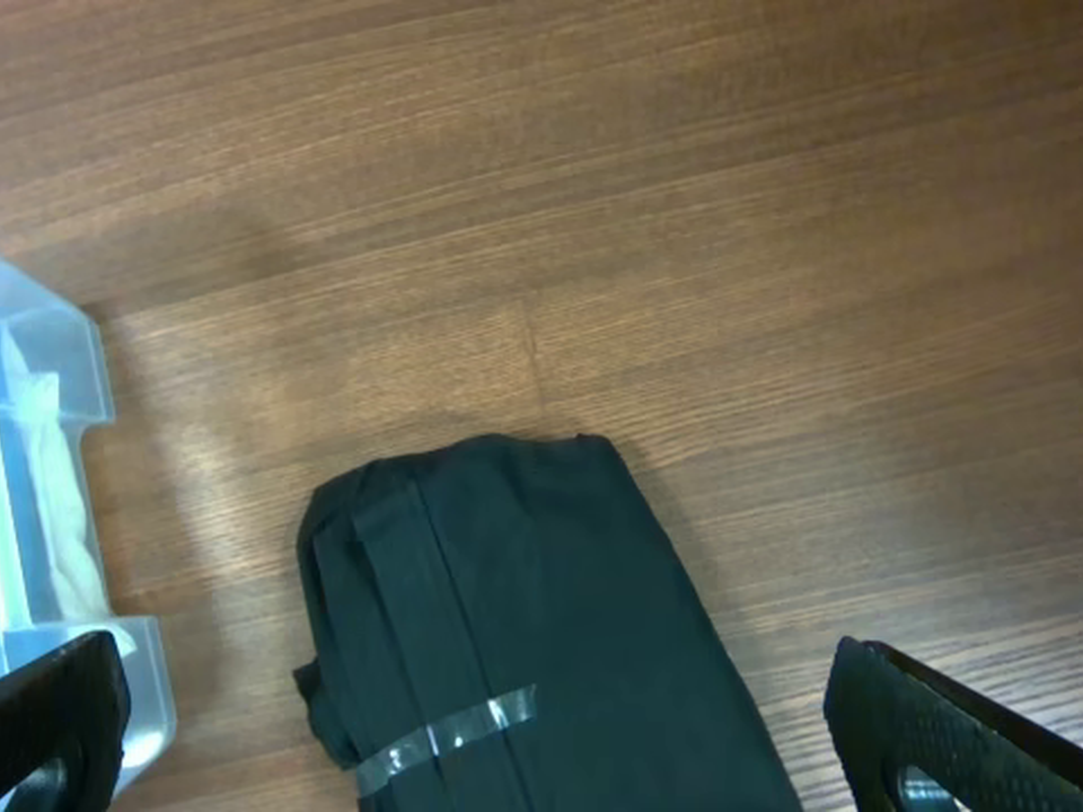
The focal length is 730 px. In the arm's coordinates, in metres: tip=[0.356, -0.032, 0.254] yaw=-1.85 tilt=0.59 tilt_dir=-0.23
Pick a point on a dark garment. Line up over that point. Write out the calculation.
Dark garment: at (492, 574)
Where the gripper would land: (514, 567)
Error right in the picture ≈ -0.009 m
Error up in the picture ≈ -0.002 m
Picture right, in the arm's axes = (cos(yaw), sin(yaw)) = (cos(-1.85), sin(-1.85)) = (-0.276, -0.961)
Picture up, in the arm's axes = (-sin(yaw), cos(yaw)) = (0.961, -0.276)
Move = error right × picture right + error up × picture up = -0.009 × (-0.276, -0.961) + (-0.002) × (0.961, -0.276) = (0.001, 0.009) m
Target = tip + move = (0.356, -0.032) + (0.001, 0.009) = (0.357, -0.023) m
Distance to move = √(0.001² + 0.009²) = 0.009 m
Already lined up (within 0.02 m)? 0.009 < 0.02, so yes
